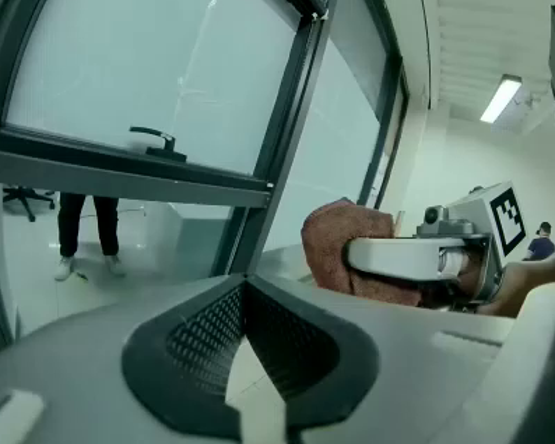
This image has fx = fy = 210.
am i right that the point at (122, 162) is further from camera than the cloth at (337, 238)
yes

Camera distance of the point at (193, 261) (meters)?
Its depth is about 0.992 m.

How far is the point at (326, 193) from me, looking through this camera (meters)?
Close to 1.501 m.

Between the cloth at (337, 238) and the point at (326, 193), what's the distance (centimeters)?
Approximately 138.3 cm.

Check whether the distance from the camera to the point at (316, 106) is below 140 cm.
yes

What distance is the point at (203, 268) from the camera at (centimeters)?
Around 103.4 cm.

